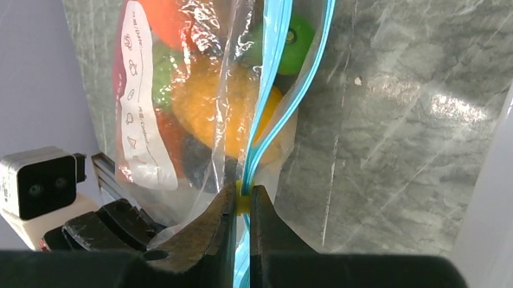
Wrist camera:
Looking at the image, is the yellow fruit situated on the gripper's left or right?
A. right B. left
B.
How far forward must the end effector still travel before its fingertips draw level with the yellow fruit?
A. 4 cm B. 7 cm
B.
